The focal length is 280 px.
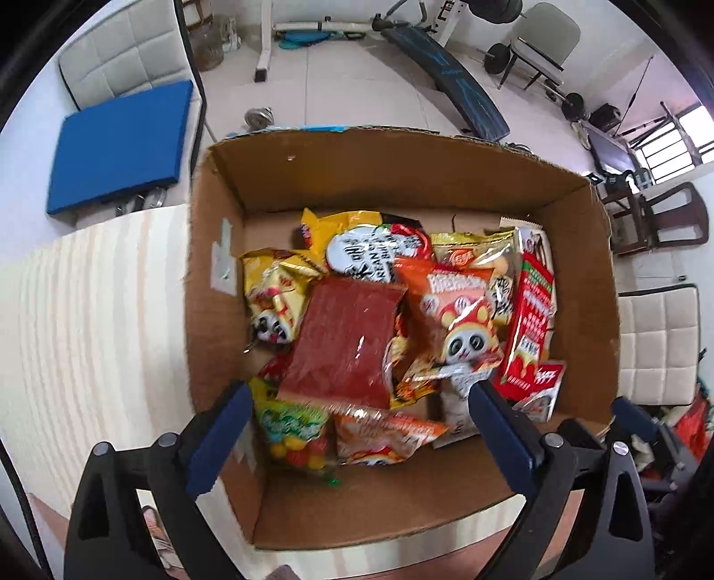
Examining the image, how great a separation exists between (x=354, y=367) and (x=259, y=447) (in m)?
0.121

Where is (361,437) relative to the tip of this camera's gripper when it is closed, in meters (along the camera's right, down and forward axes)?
(0.002, 0.058, 0.039)

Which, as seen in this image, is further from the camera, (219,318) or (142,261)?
(142,261)

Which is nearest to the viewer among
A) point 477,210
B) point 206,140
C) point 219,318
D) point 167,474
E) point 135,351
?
point 167,474

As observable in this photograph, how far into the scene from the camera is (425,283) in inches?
7.07

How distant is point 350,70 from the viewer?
1.123 metres

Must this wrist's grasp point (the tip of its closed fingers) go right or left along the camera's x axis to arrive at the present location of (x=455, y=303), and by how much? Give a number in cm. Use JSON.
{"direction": "right", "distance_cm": 6.4}

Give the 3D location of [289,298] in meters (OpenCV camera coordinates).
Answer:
(-0.044, -0.001, 0.174)

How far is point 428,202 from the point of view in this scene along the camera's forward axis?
23.8cm

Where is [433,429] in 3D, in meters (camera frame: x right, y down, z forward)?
(0.051, 0.089, 0.169)

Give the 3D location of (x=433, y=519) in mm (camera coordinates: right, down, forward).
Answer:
(51, 148, 136)

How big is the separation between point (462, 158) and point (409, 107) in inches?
52.77

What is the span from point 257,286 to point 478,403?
0.157 metres

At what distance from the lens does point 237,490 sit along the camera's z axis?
127 mm

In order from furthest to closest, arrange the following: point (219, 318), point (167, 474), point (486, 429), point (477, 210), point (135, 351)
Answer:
point (477, 210)
point (135, 351)
point (219, 318)
point (486, 429)
point (167, 474)

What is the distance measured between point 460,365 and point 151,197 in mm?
697

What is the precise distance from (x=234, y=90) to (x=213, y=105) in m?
0.143

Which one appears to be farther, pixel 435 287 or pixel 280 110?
pixel 280 110

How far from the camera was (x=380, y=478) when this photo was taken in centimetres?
19.8

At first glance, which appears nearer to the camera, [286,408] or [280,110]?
[286,408]

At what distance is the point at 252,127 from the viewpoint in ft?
3.076

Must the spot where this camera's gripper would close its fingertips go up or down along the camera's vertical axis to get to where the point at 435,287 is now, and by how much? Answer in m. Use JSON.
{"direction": "up", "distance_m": 0.043}

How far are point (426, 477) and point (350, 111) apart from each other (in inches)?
54.33

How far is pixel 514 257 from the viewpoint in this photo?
0.756 feet

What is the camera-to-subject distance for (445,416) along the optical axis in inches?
8.67

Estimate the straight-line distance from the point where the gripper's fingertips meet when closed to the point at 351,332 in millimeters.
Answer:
33

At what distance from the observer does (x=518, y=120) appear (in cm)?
128.9
